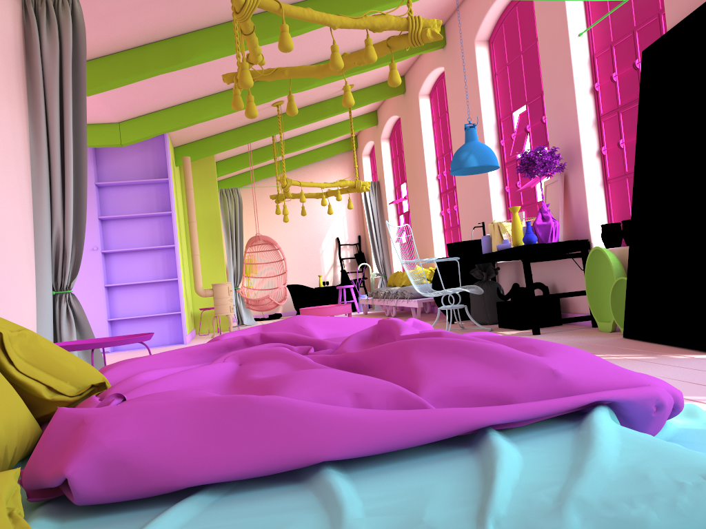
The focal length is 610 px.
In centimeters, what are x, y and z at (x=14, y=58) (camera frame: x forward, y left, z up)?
(385, 213, 134)

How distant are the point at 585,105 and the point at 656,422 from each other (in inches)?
182

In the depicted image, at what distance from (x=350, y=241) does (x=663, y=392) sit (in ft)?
42.7

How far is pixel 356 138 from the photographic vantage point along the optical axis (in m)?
14.6

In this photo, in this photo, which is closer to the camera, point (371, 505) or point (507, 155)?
point (371, 505)

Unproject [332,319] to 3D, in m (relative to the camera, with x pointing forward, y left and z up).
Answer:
(2.77, 0.09, -0.22)

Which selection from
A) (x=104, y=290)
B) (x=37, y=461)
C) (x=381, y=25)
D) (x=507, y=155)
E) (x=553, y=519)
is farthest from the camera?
(x=104, y=290)

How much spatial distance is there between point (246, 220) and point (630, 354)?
443 inches

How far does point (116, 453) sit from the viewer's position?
117 cm

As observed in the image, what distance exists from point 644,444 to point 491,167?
5641 mm

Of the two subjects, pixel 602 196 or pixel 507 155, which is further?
pixel 507 155

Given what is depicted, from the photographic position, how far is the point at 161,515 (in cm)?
111

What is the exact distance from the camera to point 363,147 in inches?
551

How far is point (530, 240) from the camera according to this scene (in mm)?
5590

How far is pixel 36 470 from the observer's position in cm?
120

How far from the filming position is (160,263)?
28.6 feet

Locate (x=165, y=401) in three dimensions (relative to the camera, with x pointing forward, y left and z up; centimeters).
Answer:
(127, 39, -27)

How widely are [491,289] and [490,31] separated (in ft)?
10.8

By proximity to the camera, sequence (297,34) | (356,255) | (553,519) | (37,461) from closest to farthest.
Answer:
(553,519) < (37,461) < (297,34) < (356,255)

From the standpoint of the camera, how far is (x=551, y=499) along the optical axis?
1.11m

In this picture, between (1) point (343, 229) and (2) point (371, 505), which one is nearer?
(2) point (371, 505)

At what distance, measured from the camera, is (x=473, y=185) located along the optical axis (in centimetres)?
816

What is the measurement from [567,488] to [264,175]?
44.2 ft
